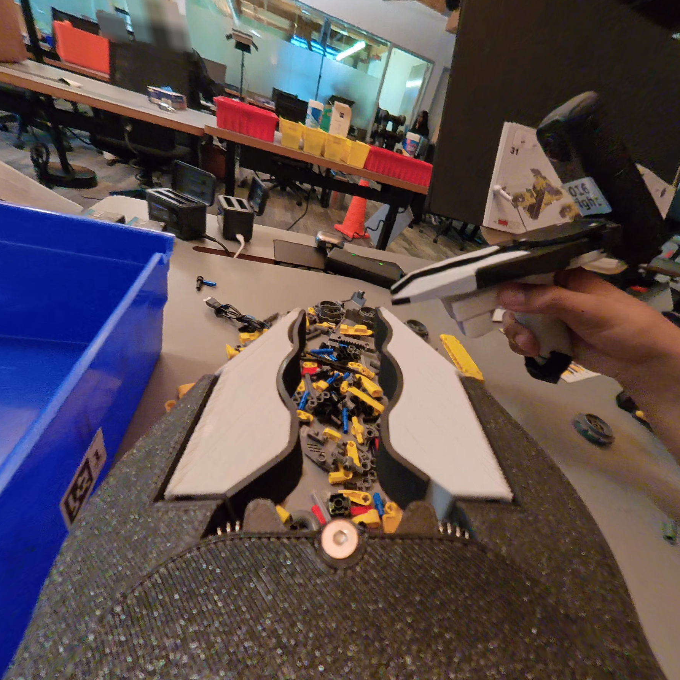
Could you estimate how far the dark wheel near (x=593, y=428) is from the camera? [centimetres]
32.3 cm.
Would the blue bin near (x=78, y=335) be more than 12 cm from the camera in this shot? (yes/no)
yes
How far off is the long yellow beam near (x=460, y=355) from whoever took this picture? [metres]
It's about 0.386 m away.
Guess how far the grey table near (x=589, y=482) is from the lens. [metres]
0.276 m, roughly.
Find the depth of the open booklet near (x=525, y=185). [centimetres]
Maybe 41.2 cm.
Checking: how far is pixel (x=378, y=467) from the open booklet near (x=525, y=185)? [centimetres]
About 47.6 cm.
